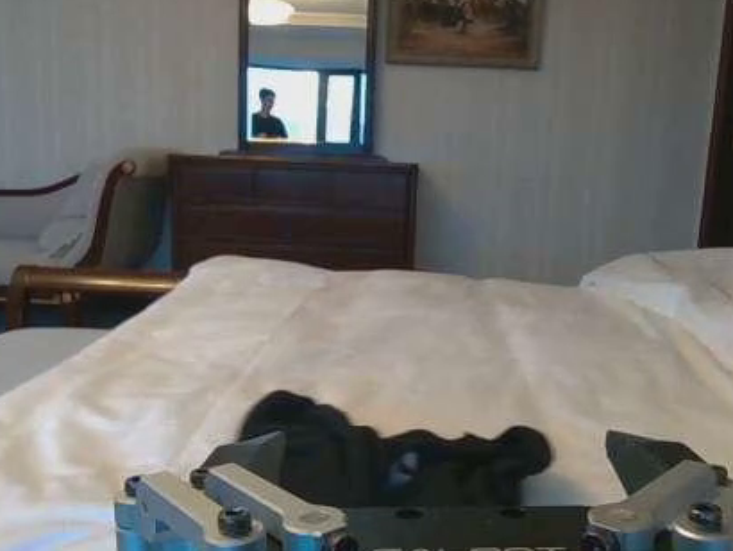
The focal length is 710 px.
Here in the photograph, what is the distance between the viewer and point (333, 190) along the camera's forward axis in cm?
331.0

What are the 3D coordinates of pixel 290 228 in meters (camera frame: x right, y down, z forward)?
(-0.353, -0.223, 3.350)

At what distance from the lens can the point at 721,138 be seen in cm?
352.0

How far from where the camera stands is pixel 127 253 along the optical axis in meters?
3.390

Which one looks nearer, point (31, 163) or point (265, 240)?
point (265, 240)

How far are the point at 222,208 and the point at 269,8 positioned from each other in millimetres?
1092

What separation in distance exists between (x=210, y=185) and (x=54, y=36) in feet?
4.137

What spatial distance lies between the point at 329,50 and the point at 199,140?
0.832 meters

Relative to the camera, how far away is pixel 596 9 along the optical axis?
11.765 feet

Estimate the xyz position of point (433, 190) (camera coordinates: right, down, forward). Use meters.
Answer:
(0.363, -0.455, 3.771)

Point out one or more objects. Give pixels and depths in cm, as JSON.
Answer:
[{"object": "T-shirt", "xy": [379, 455], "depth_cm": 58.4}]

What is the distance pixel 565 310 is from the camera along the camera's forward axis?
141.9cm

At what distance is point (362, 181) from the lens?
3.296 m

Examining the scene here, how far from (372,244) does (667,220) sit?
1.658m

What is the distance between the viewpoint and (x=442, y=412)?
846 mm

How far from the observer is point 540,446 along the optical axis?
2.175 feet

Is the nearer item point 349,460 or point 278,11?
point 349,460

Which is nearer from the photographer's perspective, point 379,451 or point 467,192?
point 379,451
